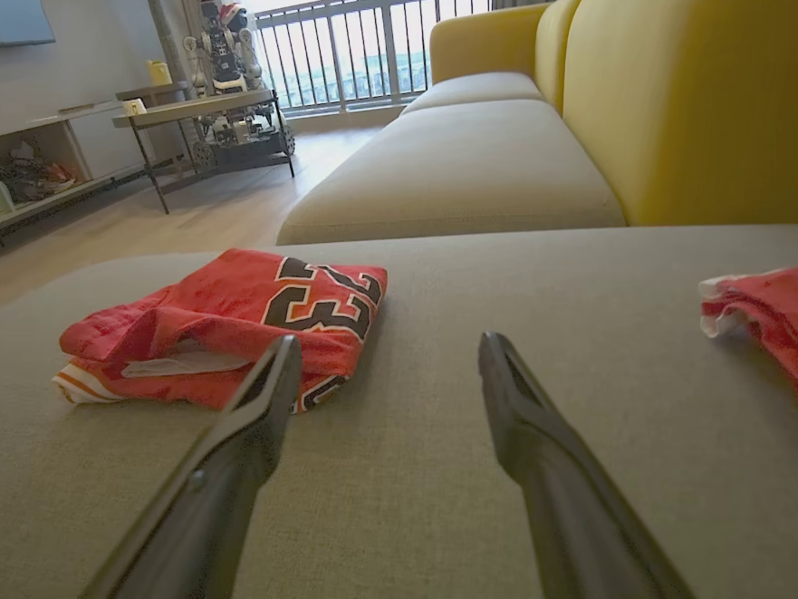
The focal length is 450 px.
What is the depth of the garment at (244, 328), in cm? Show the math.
True size ≈ 19.3 cm
Opposite edges: (76, 322), (367, 334)
Size in pixels = √((367 − 76)² + (334 − 322)²) = 291 px
Distance from the camera = focal length × true size ÷ size in pixels = 450 × 19.3 ÷ 291 = 29.8 cm
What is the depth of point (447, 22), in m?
2.575
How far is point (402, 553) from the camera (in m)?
0.196
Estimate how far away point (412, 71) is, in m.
3.719
